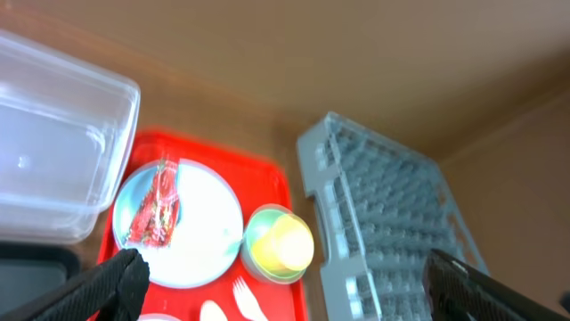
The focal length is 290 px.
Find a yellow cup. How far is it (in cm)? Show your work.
Location: (283, 249)
Edges: (266, 270), (307, 226)
Span in pixels = √((307 - 266)² + (270 - 226)²) = 60 px
Physical span ≈ 8.9 cm
Depth = focal length × physical span / span in pixels = 290 × 8.9 / 60 = 43.0 cm
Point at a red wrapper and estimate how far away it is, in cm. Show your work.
Location: (151, 230)
Edges: (146, 245), (171, 161)
Span in pixels = √((171 - 146)² + (245 - 161)²) = 88 px
Physical span ≈ 12.7 cm
Depth = focal length × physical span / span in pixels = 290 × 12.7 / 88 = 41.9 cm
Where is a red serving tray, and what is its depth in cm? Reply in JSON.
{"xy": [256, 179], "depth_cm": 55.8}
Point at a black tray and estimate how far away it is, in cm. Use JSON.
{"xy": [38, 267], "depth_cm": 30.4}
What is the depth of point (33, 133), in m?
0.369
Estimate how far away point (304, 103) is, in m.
0.710
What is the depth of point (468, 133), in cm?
90.8
